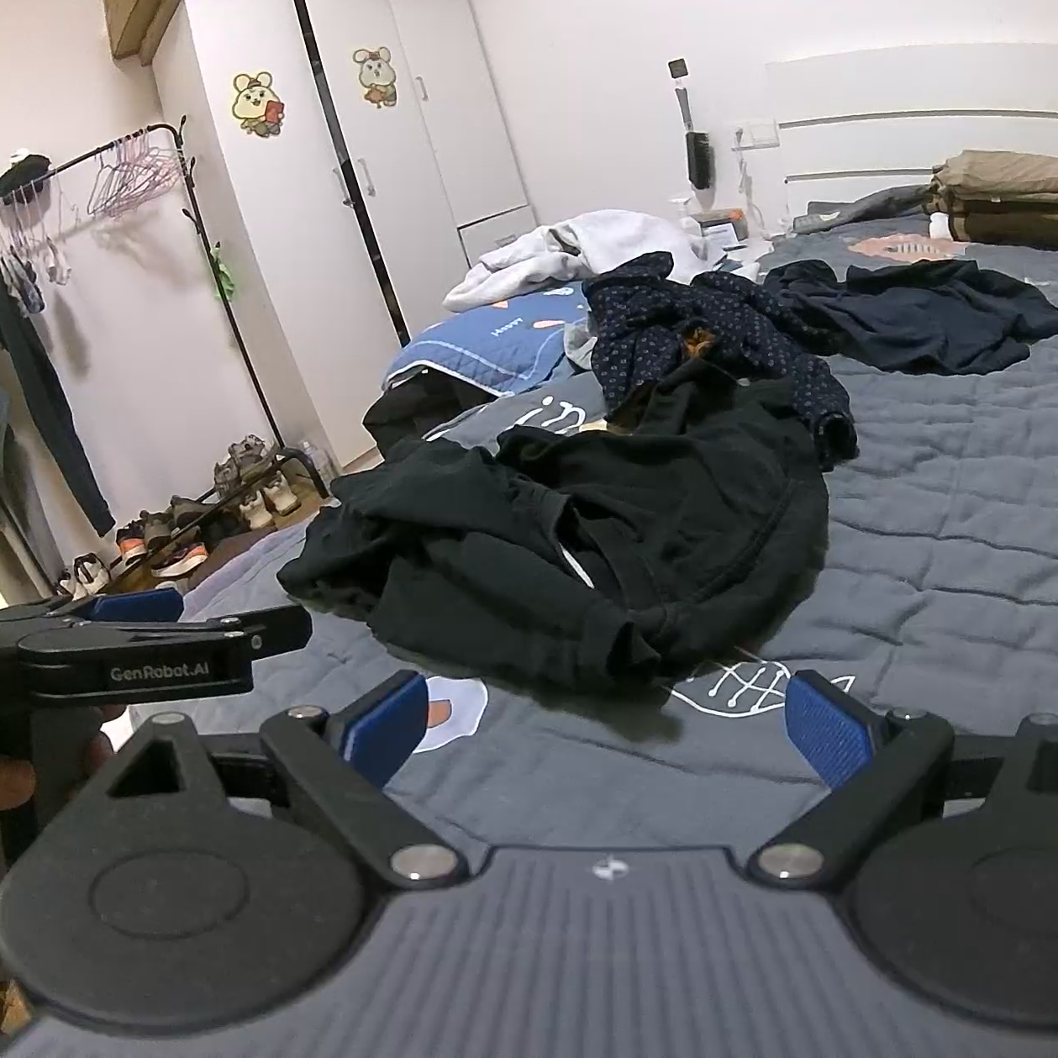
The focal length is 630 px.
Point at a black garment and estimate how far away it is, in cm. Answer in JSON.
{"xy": [692, 521], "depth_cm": 39.8}
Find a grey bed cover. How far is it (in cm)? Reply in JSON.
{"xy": [976, 593], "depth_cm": 33.9}
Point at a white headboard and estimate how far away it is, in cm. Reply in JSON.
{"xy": [869, 118], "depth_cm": 132.4}
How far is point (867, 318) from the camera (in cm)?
67.8
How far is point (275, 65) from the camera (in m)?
1.356
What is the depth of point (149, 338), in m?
1.685
